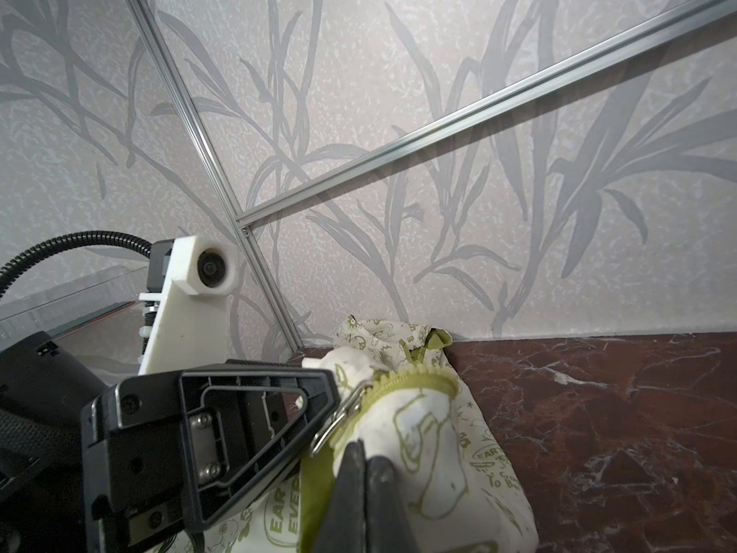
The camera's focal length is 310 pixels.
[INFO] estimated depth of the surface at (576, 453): 37 centimeters.
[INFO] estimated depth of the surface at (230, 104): 74 centimeters.
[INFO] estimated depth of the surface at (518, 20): 45 centimeters.
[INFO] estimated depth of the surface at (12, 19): 56 centimeters.
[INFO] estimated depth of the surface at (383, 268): 72 centimeters.
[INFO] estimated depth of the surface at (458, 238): 61 centimeters.
